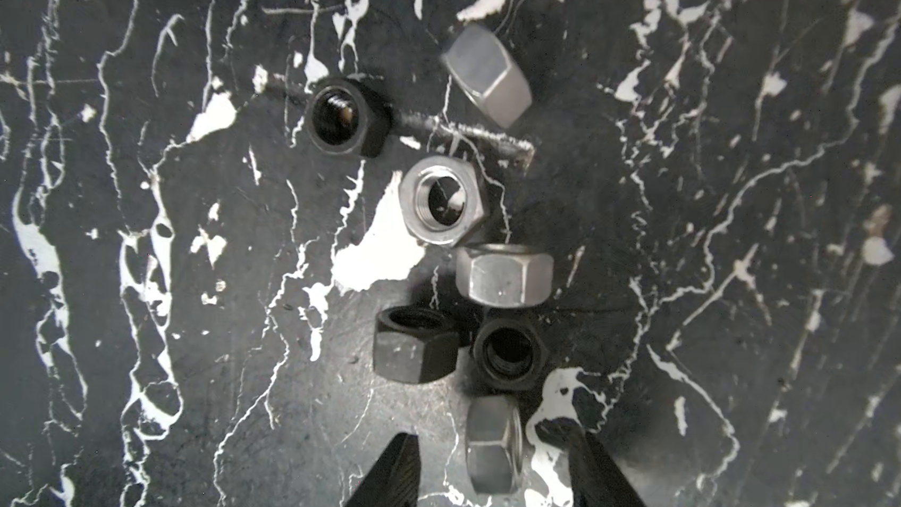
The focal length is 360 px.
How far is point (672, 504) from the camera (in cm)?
10.9
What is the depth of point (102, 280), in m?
0.141
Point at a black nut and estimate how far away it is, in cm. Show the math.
Position in the image: (416, 342)
Edge pixels: (374, 340), (458, 349)
Size in pixels = sqrt((458 - 374)**2 + (349 - 340)**2) = 84 px
Physical size ~ 2.3 cm
Depth = focal length * physical size / size in pixels = 360 * 2.3 / 84 = 9.9 cm
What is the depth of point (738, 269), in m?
0.100
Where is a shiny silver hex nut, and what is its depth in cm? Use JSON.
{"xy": [494, 445], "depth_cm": 9.4}
